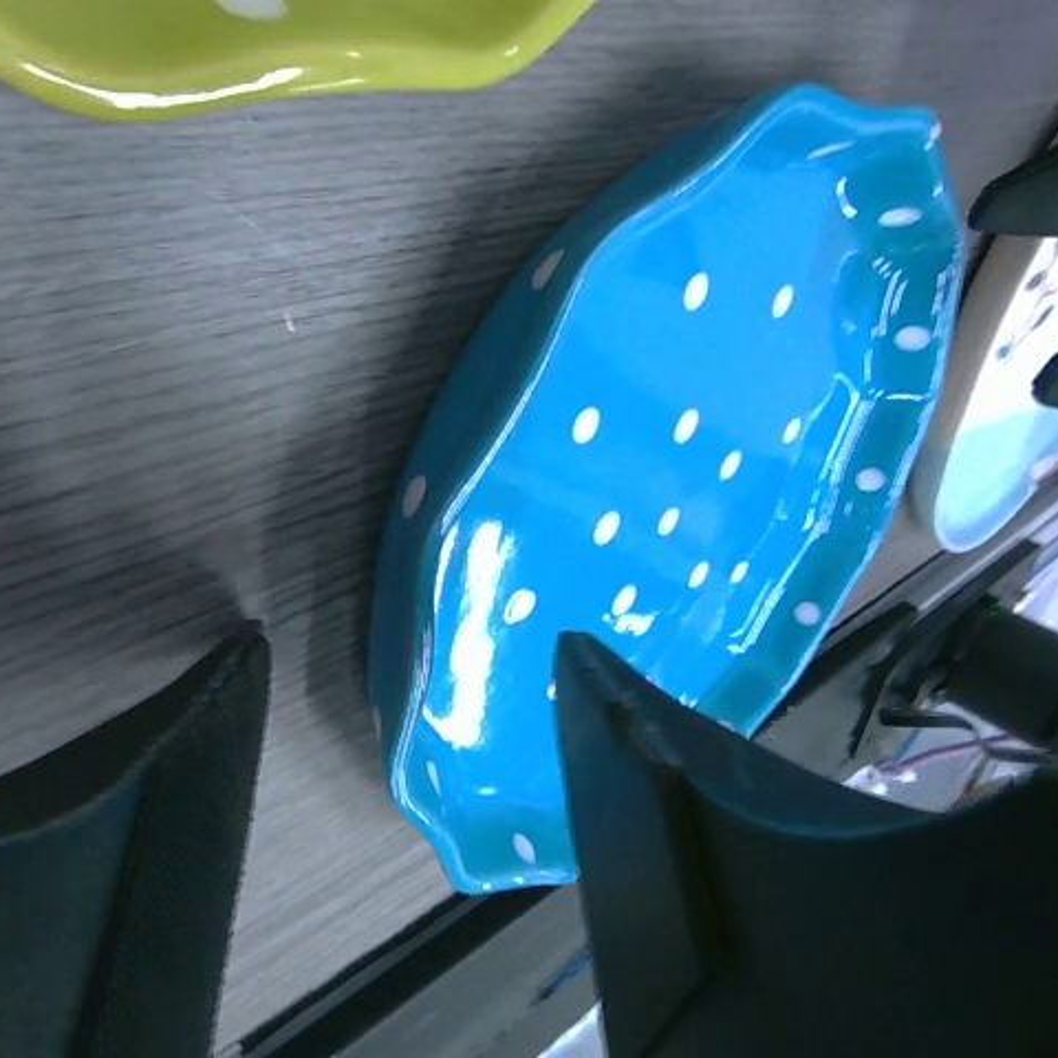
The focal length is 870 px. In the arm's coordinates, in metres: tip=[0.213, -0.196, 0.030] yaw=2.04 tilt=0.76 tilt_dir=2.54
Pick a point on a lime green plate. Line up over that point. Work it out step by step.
Lime green plate: pixel (133, 60)
Spot straight below the gripper: (416, 639)
Error right in the image ≈ -0.036 m
Error up in the image ≈ 0.089 m
Image right, in the arm's axes = (cos(yaw), sin(yaw)) = (cos(2.04), sin(2.04)) = (-0.452, 0.892)
Image up, in the arm's axes = (-sin(yaw), cos(yaw)) = (-0.892, -0.452)
Move = error right · image right + error up · image up = -0.036 · (-0.452, 0.892) + 0.089 · (-0.892, -0.452) = (-0.063, -0.072) m
Goal = tip + move = (0.213, -0.196) + (-0.063, -0.072) = (0.150, -0.268) m
Length of the move = √((-0.063)² + (-0.072)²) = 0.096 m
Lined up to begin with (within 0.02 m)? 0.096 ≥ 0.02, so no
